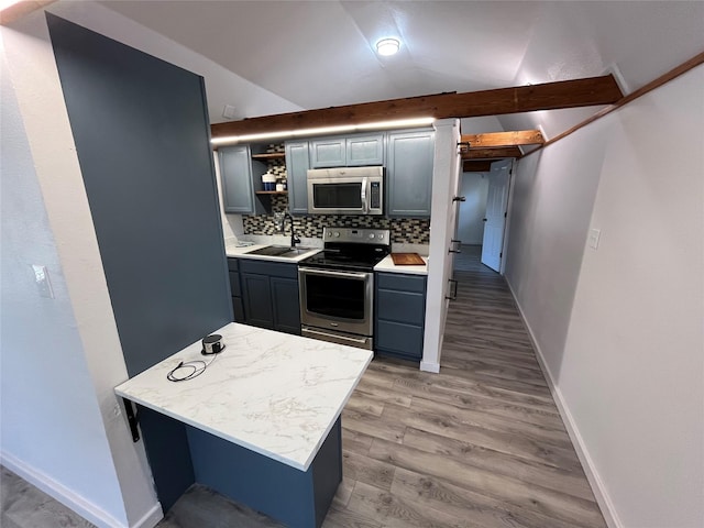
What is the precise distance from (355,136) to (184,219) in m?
1.94

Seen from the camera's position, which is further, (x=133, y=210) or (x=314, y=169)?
(x=314, y=169)

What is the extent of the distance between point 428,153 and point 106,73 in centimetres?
224

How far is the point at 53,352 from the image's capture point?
3.82 ft

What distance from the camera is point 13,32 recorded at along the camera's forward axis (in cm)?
83

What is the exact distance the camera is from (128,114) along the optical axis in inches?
43.9

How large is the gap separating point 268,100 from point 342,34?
3.27ft

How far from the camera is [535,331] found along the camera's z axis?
117 inches

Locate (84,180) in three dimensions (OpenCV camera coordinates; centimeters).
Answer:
(-96, -30, 100)

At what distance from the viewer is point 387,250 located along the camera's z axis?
3.14m

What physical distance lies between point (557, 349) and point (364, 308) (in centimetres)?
164

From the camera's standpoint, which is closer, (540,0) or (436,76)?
(540,0)

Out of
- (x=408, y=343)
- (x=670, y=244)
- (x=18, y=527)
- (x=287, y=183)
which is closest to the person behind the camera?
(x=670, y=244)

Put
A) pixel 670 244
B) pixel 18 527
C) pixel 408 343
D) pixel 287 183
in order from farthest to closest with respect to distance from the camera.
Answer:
pixel 287 183 → pixel 408 343 → pixel 18 527 → pixel 670 244

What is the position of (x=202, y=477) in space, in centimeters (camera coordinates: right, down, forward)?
(-81, 117, 152)

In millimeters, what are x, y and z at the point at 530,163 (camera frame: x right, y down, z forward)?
(2565, -1444, 4012)

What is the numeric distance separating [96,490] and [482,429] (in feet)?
7.22

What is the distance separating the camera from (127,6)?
1409mm

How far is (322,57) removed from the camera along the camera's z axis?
2.19 meters

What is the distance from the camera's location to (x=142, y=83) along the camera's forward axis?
1.16m

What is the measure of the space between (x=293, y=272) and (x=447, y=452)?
2032 mm

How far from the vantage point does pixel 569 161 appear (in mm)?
2473

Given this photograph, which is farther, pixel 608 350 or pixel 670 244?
pixel 608 350
